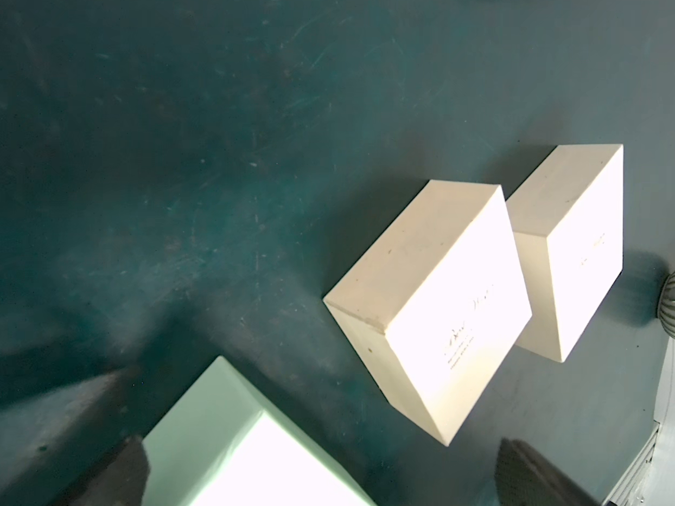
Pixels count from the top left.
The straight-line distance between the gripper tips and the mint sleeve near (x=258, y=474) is 22mm.
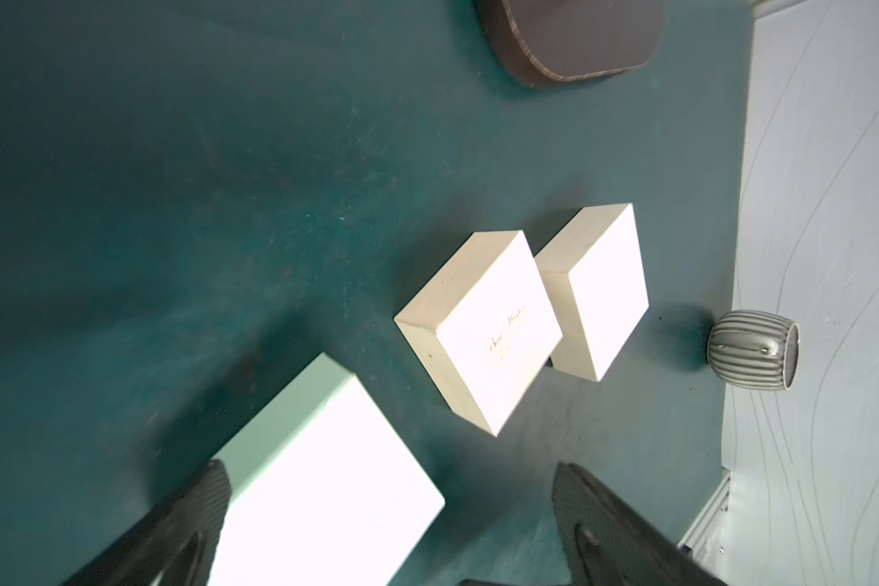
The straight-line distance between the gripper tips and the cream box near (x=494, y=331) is 107mm.
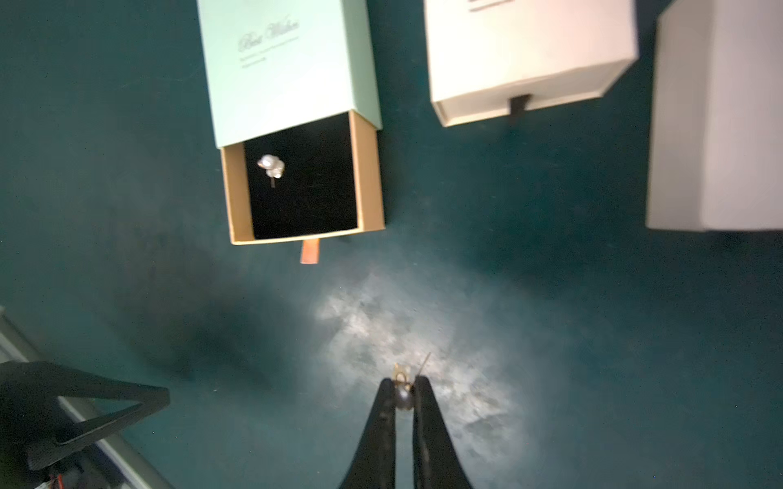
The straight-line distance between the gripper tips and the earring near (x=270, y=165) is 140mm.
